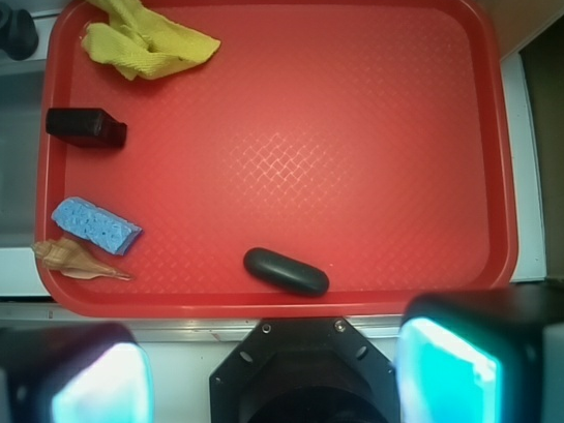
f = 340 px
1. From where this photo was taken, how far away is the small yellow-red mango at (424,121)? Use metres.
No small yellow-red mango in view.
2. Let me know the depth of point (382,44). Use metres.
0.308 m.
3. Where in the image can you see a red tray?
(272,306)
